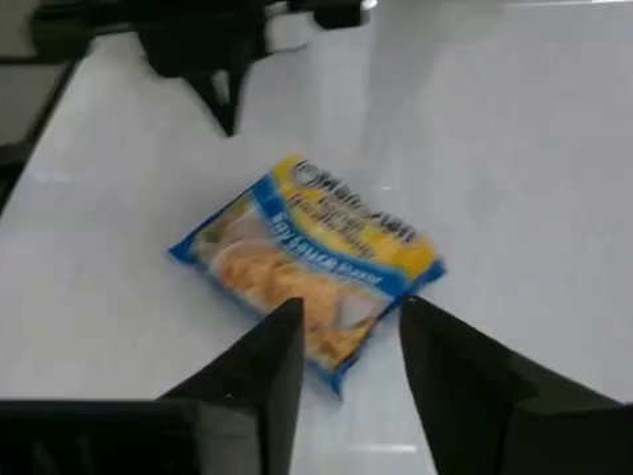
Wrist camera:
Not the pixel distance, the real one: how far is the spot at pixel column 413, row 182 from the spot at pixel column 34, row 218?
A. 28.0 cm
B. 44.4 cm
A

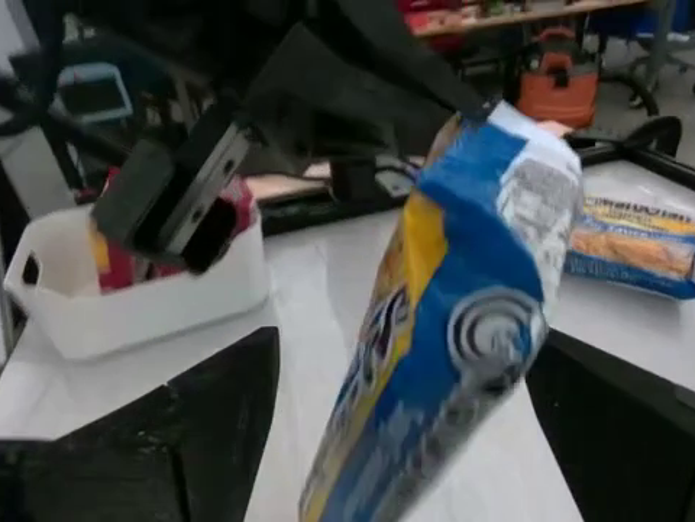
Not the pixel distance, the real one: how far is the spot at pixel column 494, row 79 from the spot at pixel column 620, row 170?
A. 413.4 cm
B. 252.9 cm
B

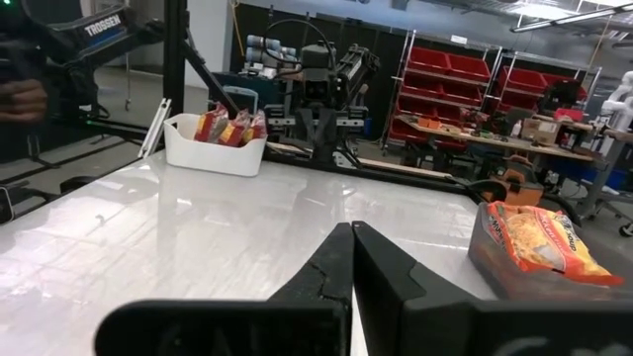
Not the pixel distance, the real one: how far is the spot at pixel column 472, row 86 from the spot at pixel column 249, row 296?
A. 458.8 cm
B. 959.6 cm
A

